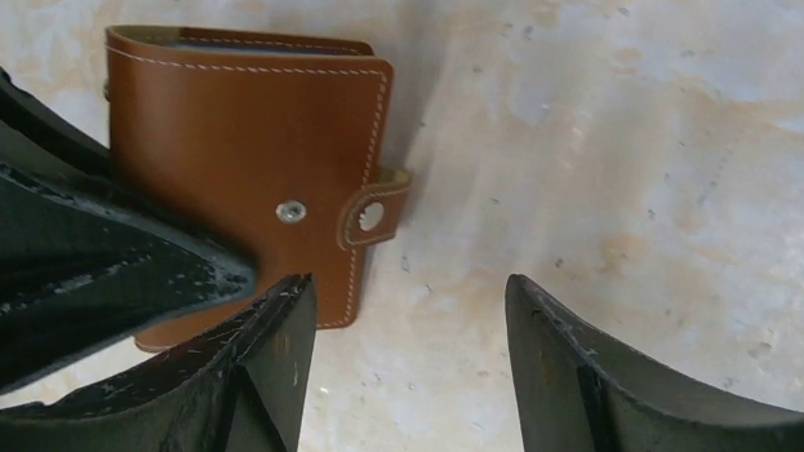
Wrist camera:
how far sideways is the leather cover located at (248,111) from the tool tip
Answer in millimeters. left: 42
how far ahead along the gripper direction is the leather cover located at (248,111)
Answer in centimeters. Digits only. 3.4
